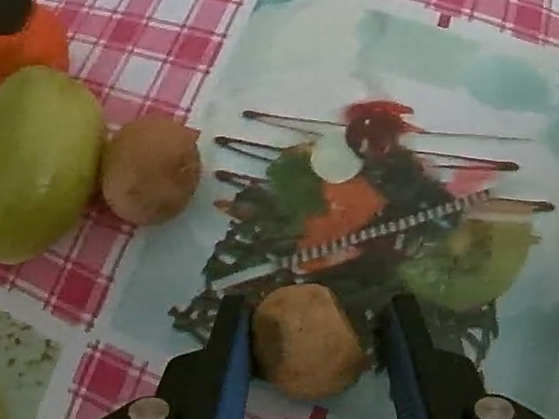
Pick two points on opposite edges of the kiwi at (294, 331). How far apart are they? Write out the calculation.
Physical size ≈ 2.6 cm
Edge pixels: (272, 292), (331, 396)
Apparent size = sqrt((331 - 272)^2 + (396 - 292)^2) = 120 px
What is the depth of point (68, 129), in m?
0.118
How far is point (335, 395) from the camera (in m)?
0.122
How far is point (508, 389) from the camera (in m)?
0.122
